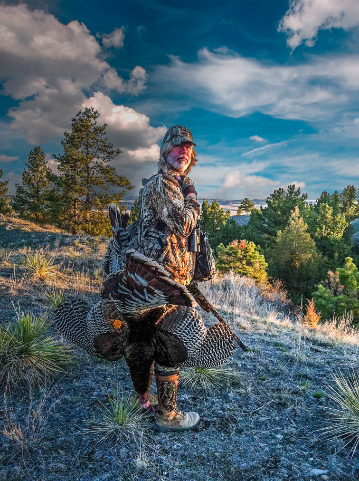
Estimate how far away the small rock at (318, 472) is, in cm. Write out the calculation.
Edge pixels: (309, 471), (328, 472)
Actual span ≈ 13.5 cm
Span in the image = sqrt((328 - 309)^2 + (472 - 471)^2) = 19 px
Focal length ≈ 290 px
Depth = focal length * actual span / span in the image = 290 * 13.5 / 19 = 206.1 cm
